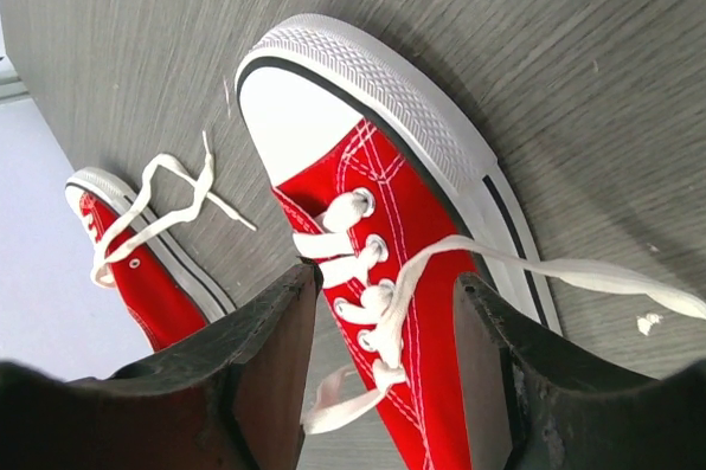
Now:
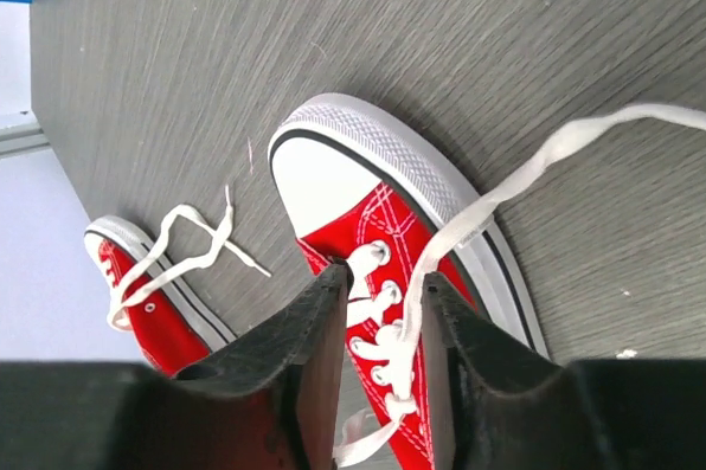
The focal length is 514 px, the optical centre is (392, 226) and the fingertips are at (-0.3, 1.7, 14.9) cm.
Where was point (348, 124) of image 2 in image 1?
[324, 50]
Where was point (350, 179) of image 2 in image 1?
[328, 116]
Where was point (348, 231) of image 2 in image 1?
[327, 177]
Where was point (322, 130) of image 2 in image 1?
[294, 58]
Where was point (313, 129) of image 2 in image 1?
[284, 56]
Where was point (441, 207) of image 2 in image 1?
[433, 148]
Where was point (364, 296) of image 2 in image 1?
[346, 252]
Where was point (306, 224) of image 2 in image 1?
[281, 170]
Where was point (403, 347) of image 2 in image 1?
[392, 313]
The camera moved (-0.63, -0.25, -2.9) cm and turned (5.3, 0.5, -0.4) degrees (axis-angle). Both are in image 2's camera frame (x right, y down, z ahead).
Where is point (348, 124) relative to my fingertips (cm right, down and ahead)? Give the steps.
Match in image 1: (324, 50)
Lens distortion: small
Without the rotation = (324, 50) rotated by (-5.3, -0.5, 0.4) degrees = (322, 101)
Disparity in x = 322 − 348 = -26 px
Pixels from centre = 322 − 392 = -70 px
Depth = (focal length × move right − pixels from centre × move ahead) ÷ disparity = (514 × (-0.63) − (-70) × (-2.9)) ÷ (-26) = (-323.82 − 203) ÷ (-26) = -526.82 ÷ (-26) = 20.3 cm
Right of the camera = (x − centre x) × depth ÷ focal length = (348 − 392) × 20.3 ÷ 514 = -1.7 cm
Down from the camera = (y − centre y) × depth ÷ focal length = (124 − 226) × 20.3 ÷ 514 = -4.0 cm
Offset = (right, down, depth) − fingertips = (-1.7, -4.0, 20.3) − (-0.3, 1.7, 14.9) = (-1.4, -5.7, 5.4) cm
Between the fingers? no
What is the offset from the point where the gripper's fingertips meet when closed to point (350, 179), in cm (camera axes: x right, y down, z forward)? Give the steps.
Match in image 1: (328, 116)
Lens distortion: small
Without the rotation = (328, 116) rotated by (-5.3, -0.5, 0.4) degrees = (325, 164)
Disparity in x = 325 − 350 = -25 px
Pixels from centre = 325 − 392 = -67 px
Depth = (focal length × move right − pixels from centre × move ahead) ÷ disparity = (514 × (-0.63) − (-67) × (-2.9)) ÷ (-25) = (-323.82 − 194.3) ÷ (-25) = -518.12 ÷ (-25) = 20.7 cm
Right of the camera = (x − centre x) × depth ÷ focal length = (350 − 392) × 20.7 ÷ 514 = -1.7 cm
Down from the camera = (y − centre y) × depth ÷ focal length = (179 − 226) × 20.7 ÷ 514 = -1.9 cm
Offset = (right, down, depth) − fingertips = (-1.7, -1.9, 20.7) − (-0.3, 1.7, 14.9) = (-1.4, -3.6, 5.8) cm
Between the fingers? no
